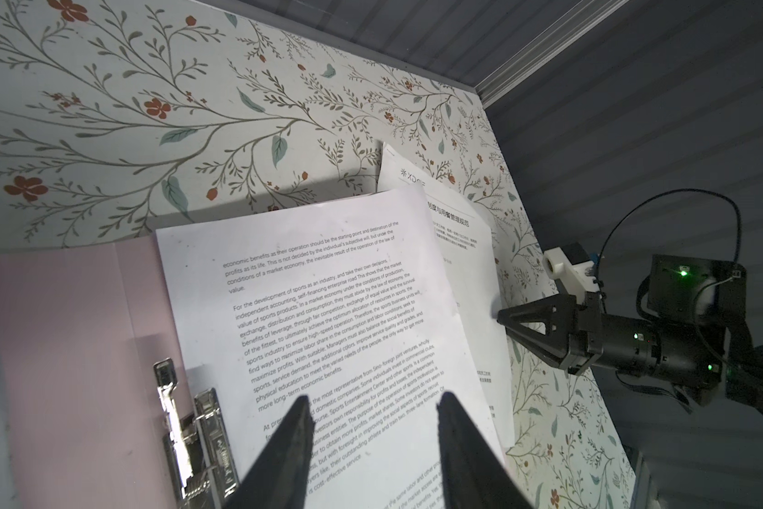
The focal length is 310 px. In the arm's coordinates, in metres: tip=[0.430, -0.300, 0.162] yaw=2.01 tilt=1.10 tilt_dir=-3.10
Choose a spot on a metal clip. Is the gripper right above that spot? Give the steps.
Metal clip: at (196, 439)
Spot straight below the gripper: (236, 414)
Error right in the picture ≈ -0.019 m
Error up in the picture ≈ -0.011 m
Picture right, in the arm's axes = (cos(yaw), sin(yaw)) = (cos(2.01), sin(2.01)) = (-0.425, 0.905)
Picture up, in the arm's axes = (-sin(yaw), cos(yaw)) = (-0.905, -0.425)
Move = error right × picture right + error up × picture up = -0.019 × (-0.425, 0.905) + (-0.011) × (-0.905, -0.425) = (0.018, -0.013) m
New position = tip + move = (0.430, -0.300) + (0.018, -0.013) = (0.448, -0.313) m
Distance to move = √(0.018² + (-0.013)²) = 0.022 m
Lined up (within 0.02 m)? 0.022 ≥ 0.02, so no
